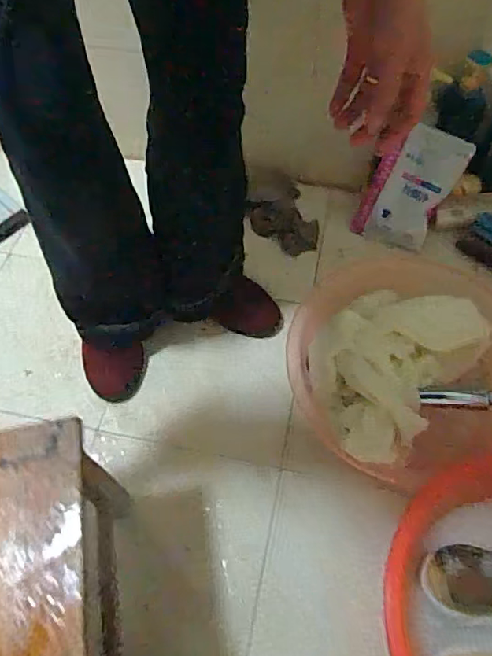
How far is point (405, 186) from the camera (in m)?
0.958
